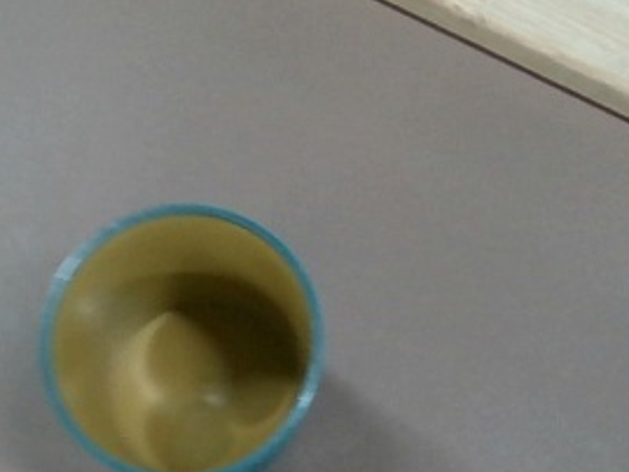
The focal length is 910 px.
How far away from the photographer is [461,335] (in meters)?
0.362

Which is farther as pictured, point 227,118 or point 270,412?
point 227,118

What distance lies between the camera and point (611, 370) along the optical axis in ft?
1.177

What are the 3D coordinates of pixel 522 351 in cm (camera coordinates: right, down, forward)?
(8.2, 4.6, 36.0)

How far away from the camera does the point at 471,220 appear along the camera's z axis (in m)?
0.378

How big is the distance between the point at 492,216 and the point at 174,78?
14.7cm

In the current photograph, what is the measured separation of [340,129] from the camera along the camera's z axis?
1.282 ft

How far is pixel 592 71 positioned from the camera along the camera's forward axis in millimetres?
387

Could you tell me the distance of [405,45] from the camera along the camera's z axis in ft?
1.331

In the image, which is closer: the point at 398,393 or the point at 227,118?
the point at 398,393

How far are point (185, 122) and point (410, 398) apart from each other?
5.87 inches

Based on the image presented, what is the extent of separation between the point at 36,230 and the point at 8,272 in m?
0.021

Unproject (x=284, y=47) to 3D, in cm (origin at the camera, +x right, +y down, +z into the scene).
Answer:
(-1.4, -8.1, 40.3)

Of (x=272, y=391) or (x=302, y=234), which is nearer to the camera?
(x=272, y=391)

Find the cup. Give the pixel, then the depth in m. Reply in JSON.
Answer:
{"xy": [183, 351], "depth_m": 0.353}

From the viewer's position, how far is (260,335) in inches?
13.96

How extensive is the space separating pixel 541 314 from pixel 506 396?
1.44 inches

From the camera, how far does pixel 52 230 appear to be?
0.371 meters
